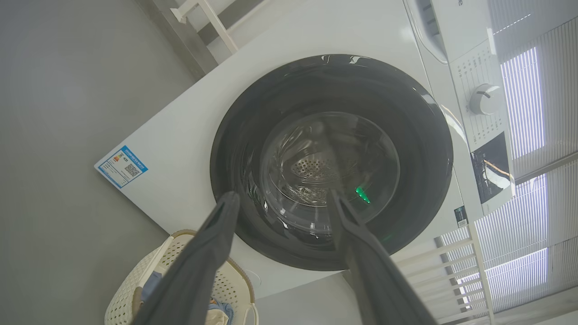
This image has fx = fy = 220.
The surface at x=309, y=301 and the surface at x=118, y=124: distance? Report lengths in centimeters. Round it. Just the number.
107

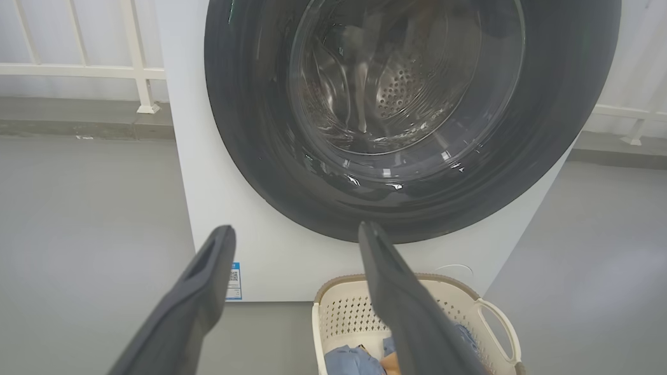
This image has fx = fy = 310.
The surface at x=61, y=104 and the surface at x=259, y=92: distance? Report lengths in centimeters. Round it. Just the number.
111

